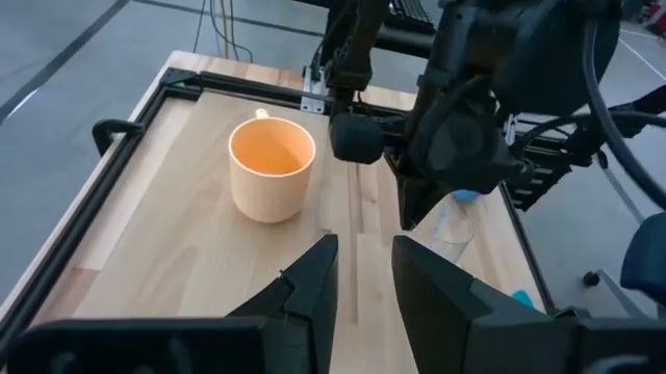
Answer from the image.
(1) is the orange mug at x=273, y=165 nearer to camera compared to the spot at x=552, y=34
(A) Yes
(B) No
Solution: B
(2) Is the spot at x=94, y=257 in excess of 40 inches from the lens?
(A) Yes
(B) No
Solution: B
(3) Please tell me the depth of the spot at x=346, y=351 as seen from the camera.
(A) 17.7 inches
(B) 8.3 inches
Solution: A
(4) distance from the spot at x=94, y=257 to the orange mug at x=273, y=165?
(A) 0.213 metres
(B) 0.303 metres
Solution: B
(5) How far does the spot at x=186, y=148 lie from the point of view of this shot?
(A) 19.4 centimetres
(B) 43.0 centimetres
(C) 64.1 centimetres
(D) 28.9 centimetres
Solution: B
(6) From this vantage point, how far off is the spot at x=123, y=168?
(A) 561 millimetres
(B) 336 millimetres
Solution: A
